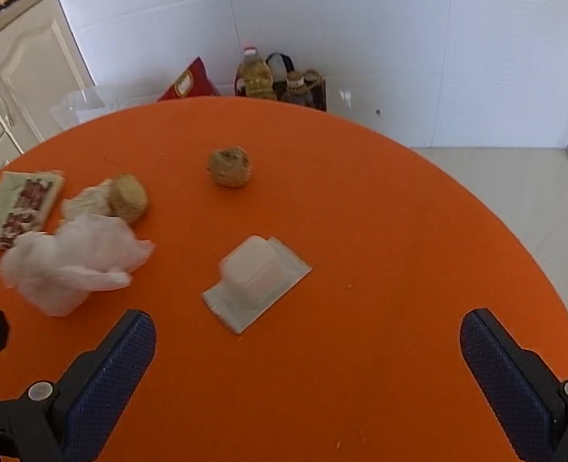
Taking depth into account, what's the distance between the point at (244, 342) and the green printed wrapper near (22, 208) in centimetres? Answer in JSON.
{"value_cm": 19.2}
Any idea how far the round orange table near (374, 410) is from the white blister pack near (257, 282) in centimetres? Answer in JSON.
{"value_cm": 7.5}
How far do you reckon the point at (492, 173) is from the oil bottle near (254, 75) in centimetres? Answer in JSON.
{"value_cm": 80.6}
